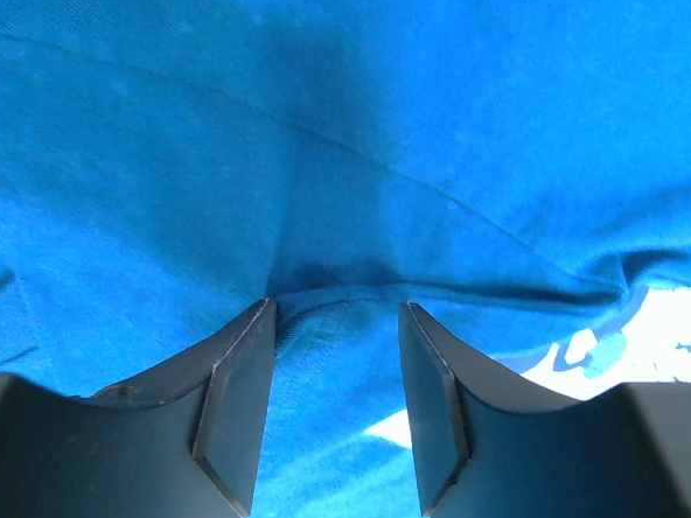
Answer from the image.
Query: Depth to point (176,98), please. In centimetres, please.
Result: Approximately 11.4 centimetres
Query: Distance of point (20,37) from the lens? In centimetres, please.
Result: Approximately 10.2 centimetres
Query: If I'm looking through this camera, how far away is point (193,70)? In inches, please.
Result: Approximately 4.4 inches
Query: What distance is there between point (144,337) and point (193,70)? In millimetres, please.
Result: Approximately 86 millimetres
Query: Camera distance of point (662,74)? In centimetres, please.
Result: Approximately 13.1 centimetres
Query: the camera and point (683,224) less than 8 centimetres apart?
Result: No
